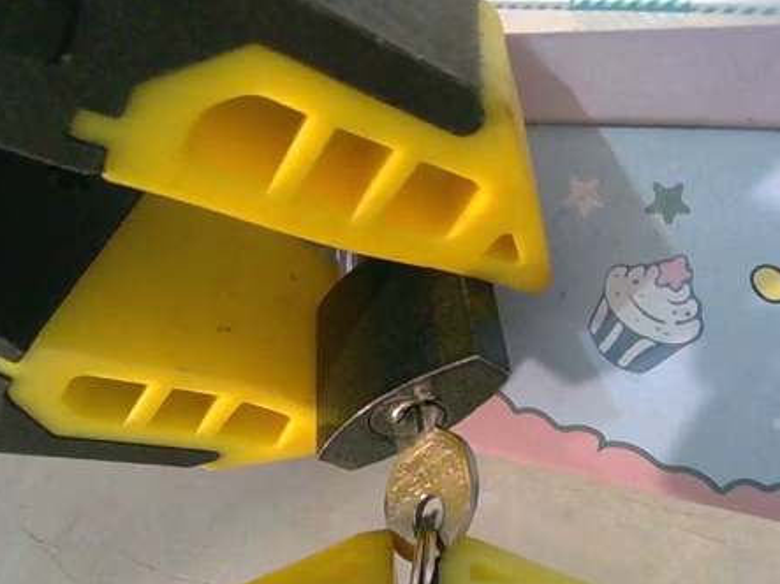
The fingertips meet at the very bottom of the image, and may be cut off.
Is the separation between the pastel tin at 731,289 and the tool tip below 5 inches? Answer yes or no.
yes
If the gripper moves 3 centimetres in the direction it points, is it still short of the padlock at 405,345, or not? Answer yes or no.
no
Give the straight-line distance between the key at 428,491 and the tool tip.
1.3 centimetres
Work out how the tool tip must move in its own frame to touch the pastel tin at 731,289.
4.7 centimetres to the right, 3.0 centimetres up, 2.5 centimetres forward
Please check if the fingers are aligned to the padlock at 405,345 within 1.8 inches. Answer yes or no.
yes
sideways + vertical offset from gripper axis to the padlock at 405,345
0.2 centimetres to the left, 2.6 centimetres up
